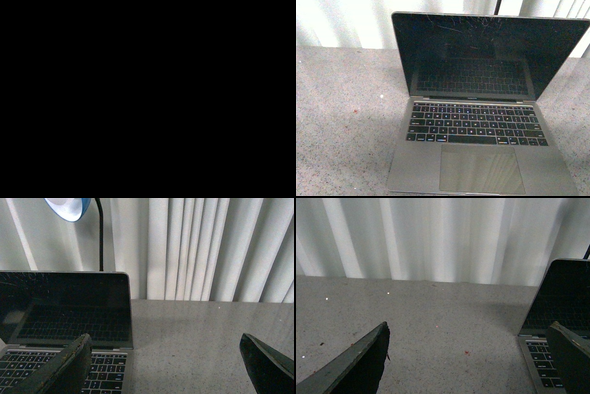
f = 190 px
Input: Guess how far the laptop at x=566, y=315 is from the lens.
1. 39.4 cm 2. 22.9 cm 3. 67.8 cm
Output: 1
Input: Horizontally speaking, is the laptop at x=566, y=315 right of the tool tip?
1. No 2. Yes
Output: 2
